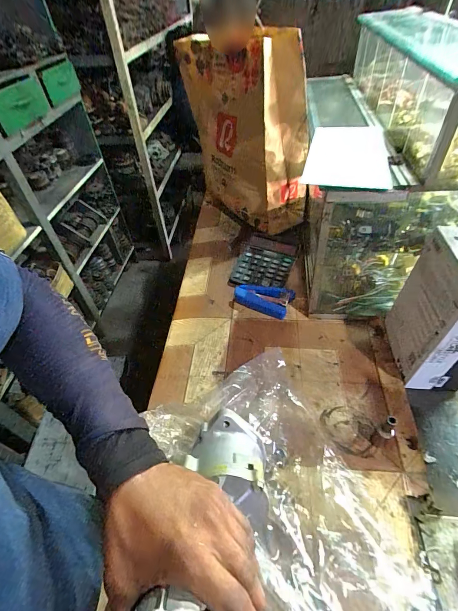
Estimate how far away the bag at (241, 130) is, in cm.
77.0
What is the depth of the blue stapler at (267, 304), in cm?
63.7
